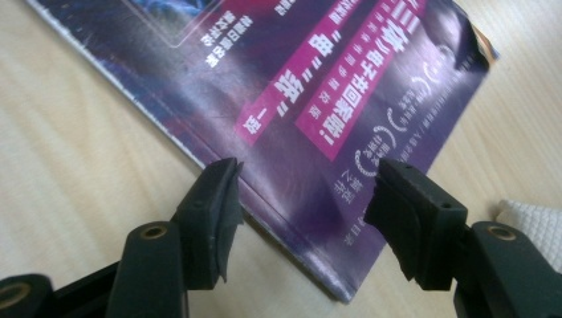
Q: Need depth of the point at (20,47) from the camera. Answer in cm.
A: 10.2 cm
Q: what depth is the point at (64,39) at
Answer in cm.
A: 10.7 cm
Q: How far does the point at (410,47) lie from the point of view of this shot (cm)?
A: 16.6 cm
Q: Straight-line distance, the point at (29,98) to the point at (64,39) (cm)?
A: 2.6 cm
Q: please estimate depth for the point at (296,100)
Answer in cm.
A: 13.0 cm
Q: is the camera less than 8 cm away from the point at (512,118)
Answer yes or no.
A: no
